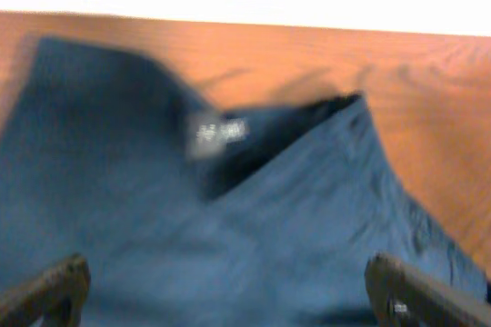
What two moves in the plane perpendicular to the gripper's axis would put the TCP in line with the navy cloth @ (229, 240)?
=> 0.001 m to the right; 0.116 m down
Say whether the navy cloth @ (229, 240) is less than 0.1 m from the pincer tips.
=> no
